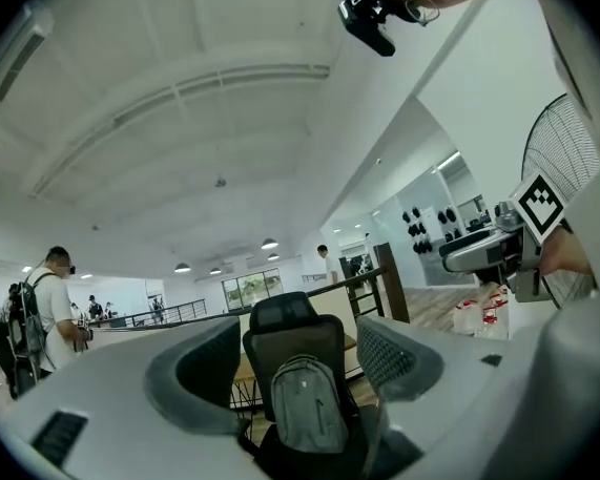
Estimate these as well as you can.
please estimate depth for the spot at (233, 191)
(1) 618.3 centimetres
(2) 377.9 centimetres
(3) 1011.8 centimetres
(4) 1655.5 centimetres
(2) 377.9 centimetres
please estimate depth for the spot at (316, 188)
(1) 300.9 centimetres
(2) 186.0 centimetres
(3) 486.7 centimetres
(1) 300.9 centimetres
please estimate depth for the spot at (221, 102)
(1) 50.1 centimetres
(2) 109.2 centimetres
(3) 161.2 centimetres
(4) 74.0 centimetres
(3) 161.2 centimetres
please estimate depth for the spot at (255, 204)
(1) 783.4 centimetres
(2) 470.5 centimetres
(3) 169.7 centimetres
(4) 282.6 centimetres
(2) 470.5 centimetres
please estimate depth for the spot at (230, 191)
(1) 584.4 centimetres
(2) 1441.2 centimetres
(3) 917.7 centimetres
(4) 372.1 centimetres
(4) 372.1 centimetres
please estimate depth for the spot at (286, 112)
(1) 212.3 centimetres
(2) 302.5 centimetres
(1) 212.3 centimetres
